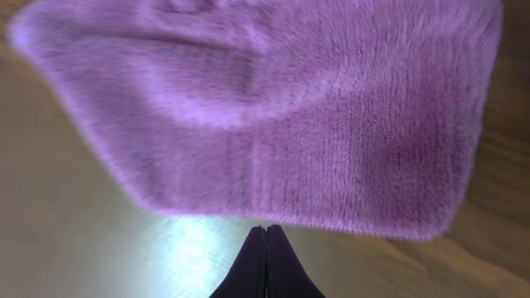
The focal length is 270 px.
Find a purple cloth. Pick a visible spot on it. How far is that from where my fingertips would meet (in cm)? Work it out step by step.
Where the fingertips would meet: pixel (261, 246), depth ~ 9.5 cm
Purple cloth: pixel (282, 111), depth ~ 17.5 cm
Forward = object depth - fingertip depth = 17.5 - 9.5 = 8.0 cm
Right of the fingertips ~ 1.3 cm
Down from the fingertips ~ -5.8 cm
Distance = sqrt(forward**2 + right**2 + down**2) = sqrt(8.0**2 + 1.3**2 + (-5.8)**2) = 10.0 cm
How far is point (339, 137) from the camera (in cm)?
16.6
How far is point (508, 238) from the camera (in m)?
0.147
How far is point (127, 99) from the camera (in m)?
0.200
